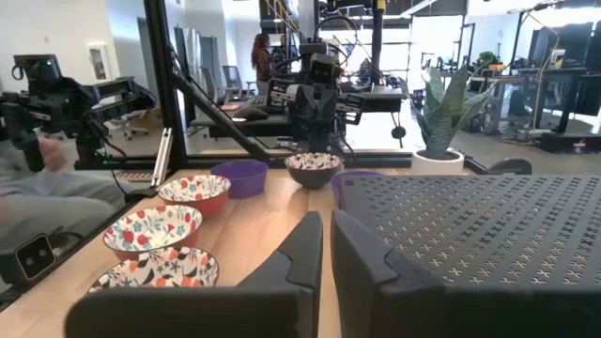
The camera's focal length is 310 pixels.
* **tool-frame move to the floral mini bowl located at 170,267:** 152 mm to the left, 164 mm down and 184 mm forward
